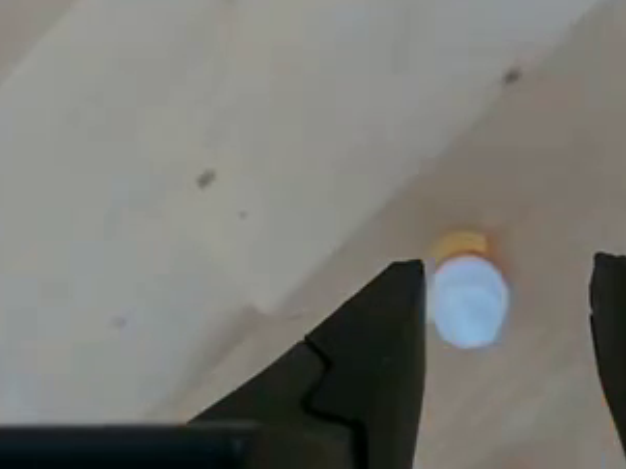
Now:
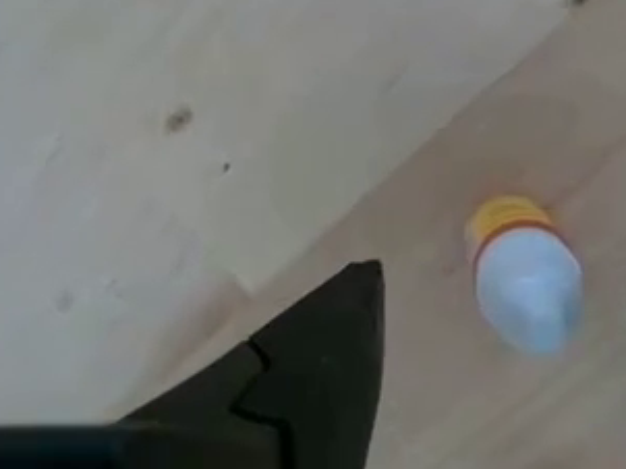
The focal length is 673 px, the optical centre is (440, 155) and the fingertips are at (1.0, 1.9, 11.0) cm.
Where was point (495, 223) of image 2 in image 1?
[445, 252]
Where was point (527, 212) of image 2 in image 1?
[471, 243]
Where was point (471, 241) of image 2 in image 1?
[432, 265]
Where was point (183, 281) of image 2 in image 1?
[211, 303]
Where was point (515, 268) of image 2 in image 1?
[457, 289]
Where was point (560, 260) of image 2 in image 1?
[492, 282]
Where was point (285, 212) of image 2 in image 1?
[288, 246]
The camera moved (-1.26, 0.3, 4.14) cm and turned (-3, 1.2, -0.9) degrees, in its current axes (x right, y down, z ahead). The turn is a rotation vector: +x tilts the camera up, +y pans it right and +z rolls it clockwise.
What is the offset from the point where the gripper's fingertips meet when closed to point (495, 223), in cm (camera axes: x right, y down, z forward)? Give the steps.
Same point in image 1: (445, 252)
Lens distortion: small
Without the rotation = (445, 252) rotated by (3, -1.2, 0.9) degrees = (430, 216)
Shift in x = 430 − 495 = -65 px
Pixels from centre = 430 − 440 = -10 px
Depth = (focal length × move right − pixels from centre × move ahead) / shift = (673 × (-1.26) − (-10) × 4.14) / (-65) = (-847.98 − (-41.4)) / (-65) = -806.58 / (-65) = 12.4 cm
Right of the camera = (x − centre x) × depth / focal length = (495 − 440) × 12.4 / 673 = 1.0 cm
Down from the camera = (y − centre y) × depth / focal length = (223 − 155) × 12.4 / 673 = 1.3 cm
Offset = (right, down, depth) − fingertips = (1.0, 1.3, 12.4) − (1.0, 1.9, 11.0) = (0.0, -0.6, 1.4) cm
Between the fingers? no
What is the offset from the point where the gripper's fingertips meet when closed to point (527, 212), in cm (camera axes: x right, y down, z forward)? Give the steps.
Same point in image 1: (471, 243)
Lens distortion: small
Without the rotation = (471, 243) rotated by (3, -1.2, 0.9) degrees = (456, 208)
Shift in x = 456 − 527 = -71 px
Pixels from centre = 456 − 440 = 16 px
Depth = (focal length × move right − pixels from centre × move ahead) / shift = (673 × (-1.26) − 16 × 4.14) / (-71) = (-847.98 − 66.24) / (-71) = -914.22 / (-71) = 12.9 cm
Right of the camera = (x − centre x) × depth / focal length = (527 − 440) × 12.9 / 673 = 1.7 cm
Down from the camera = (y − centre y) × depth / focal length = (212 − 155) × 12.9 / 673 = 1.1 cm
Offset = (right, down, depth) − fingertips = (1.7, 1.1, 12.9) − (1.0, 1.9, 11.0) = (0.7, -0.8, 1.9) cm
Between the fingers? no
